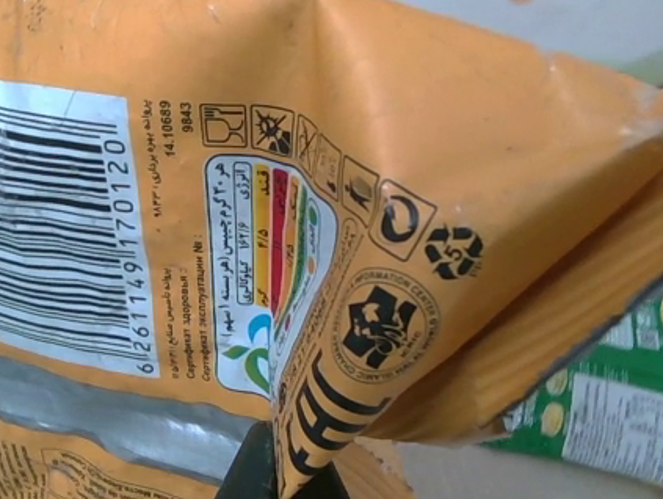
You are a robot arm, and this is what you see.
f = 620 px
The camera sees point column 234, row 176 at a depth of 2.9 inches.
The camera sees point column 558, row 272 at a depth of 2.5 inches.
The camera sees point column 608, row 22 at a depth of 8.2 inches.
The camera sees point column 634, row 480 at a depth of 14.9 inches.
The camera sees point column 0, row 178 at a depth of 3.1 inches.
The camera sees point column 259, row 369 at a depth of 3.4 inches.
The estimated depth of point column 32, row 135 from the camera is 3.0 inches.
